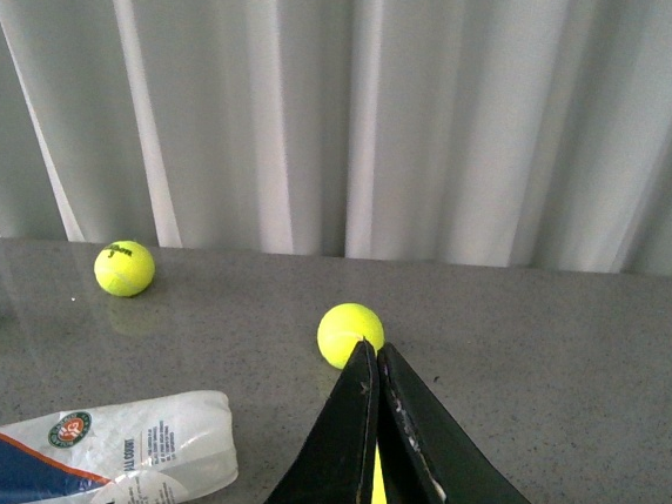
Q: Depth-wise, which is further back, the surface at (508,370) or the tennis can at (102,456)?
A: the surface at (508,370)
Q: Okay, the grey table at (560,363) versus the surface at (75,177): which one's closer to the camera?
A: the grey table at (560,363)
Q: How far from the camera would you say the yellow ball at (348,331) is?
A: 45.2 cm
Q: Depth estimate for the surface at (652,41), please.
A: 51.6 cm
